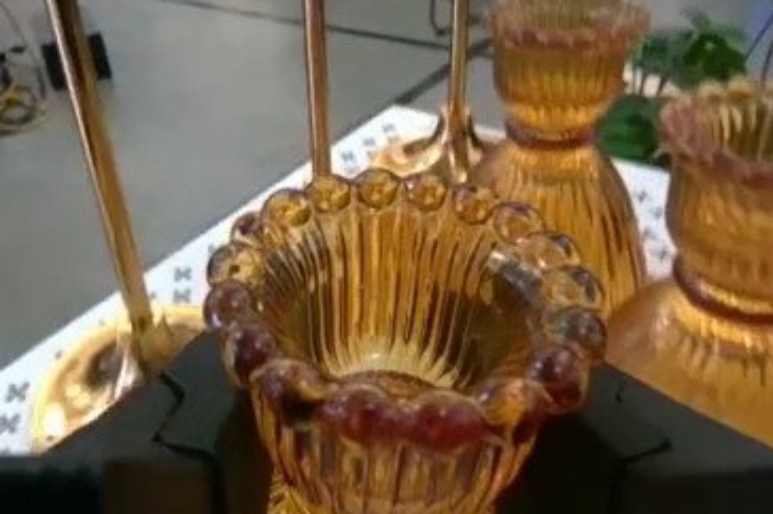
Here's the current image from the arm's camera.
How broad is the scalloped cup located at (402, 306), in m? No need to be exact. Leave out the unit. 0.04
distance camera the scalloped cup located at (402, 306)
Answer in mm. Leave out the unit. 100
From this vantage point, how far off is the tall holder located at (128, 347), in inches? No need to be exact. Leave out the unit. 7
